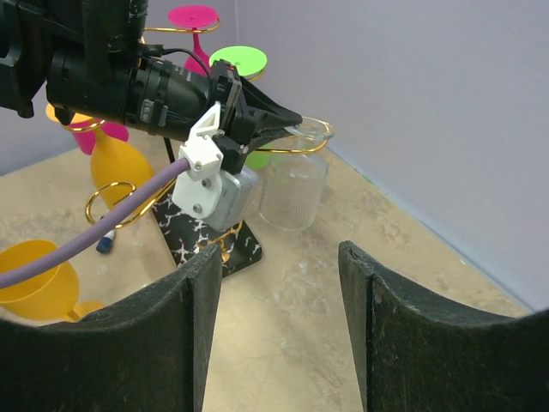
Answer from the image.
Find the distance between the surface at 312,98 and the camera.

77.1 centimetres

Find the depth of the surface at 209,396.

45.2 centimetres

How far apart are the surface at 446,396 and the surface at 312,98 in real space, point to point?

77.0 centimetres

The surface at 251,293 or the surface at 446,396: which one is nearer the camera?

the surface at 446,396

